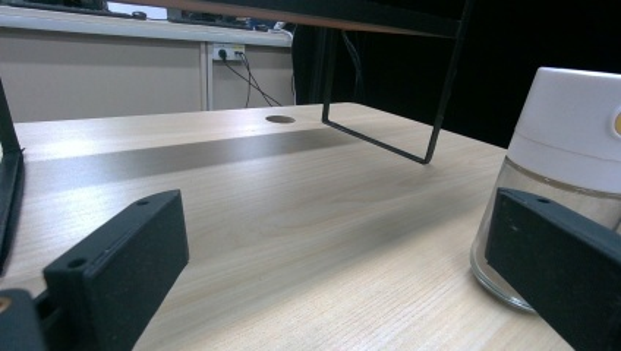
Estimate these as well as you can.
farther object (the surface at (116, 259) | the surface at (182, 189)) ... surface at (182, 189)
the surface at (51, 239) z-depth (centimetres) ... 22.9
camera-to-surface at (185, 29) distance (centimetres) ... 147.7
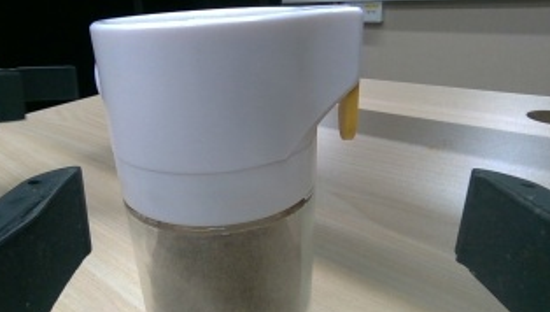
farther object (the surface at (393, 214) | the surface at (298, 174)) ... surface at (393, 214)
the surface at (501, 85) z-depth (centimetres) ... 150.5
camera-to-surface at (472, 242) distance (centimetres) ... 9.4
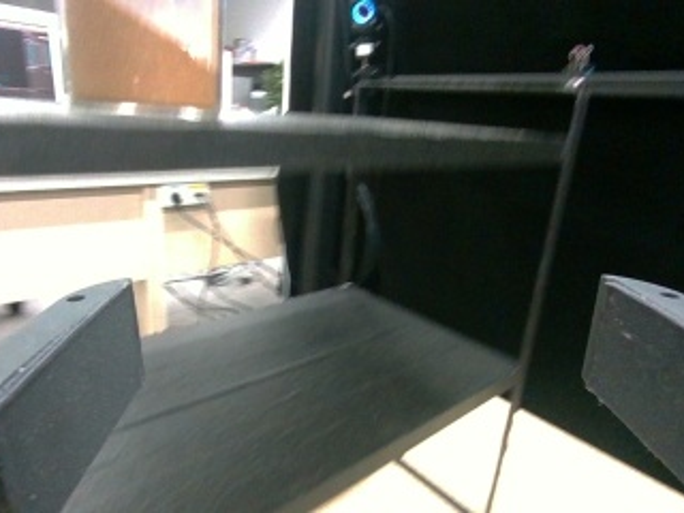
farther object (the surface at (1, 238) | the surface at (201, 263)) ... surface at (201, 263)
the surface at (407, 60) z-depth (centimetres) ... 136.9
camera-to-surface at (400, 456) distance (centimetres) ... 27.2
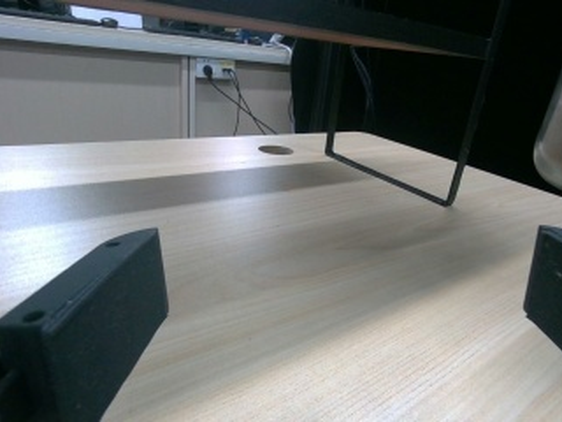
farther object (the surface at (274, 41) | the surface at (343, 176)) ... surface at (274, 41)
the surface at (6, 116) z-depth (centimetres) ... 135.8
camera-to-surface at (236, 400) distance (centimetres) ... 17.9
